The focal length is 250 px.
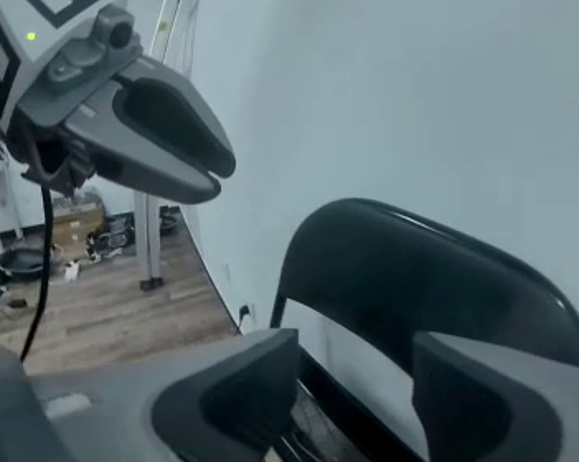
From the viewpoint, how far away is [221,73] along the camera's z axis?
0.782 m

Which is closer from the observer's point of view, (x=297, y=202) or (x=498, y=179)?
(x=498, y=179)

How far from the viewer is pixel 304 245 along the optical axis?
0.392 metres

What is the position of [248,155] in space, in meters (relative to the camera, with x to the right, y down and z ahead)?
(-0.115, -0.199, 0.663)

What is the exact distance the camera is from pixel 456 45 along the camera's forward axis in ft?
0.548

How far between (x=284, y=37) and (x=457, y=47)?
0.378 metres

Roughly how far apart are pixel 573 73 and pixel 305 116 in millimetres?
383

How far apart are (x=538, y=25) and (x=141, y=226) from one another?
1.876 m

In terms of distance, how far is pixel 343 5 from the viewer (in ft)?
0.915

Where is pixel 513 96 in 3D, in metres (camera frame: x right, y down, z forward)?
(0.184, -0.115, 0.136)

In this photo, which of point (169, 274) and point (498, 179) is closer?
point (498, 179)

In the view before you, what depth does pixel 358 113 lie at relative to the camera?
1.006ft

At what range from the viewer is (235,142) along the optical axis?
74.4 cm

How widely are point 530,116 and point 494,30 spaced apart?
0.089 m

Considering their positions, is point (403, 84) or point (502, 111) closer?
point (502, 111)

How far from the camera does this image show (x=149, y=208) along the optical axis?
157.2cm

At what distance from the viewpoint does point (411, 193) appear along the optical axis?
0.260 metres

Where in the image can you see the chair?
(436, 278)
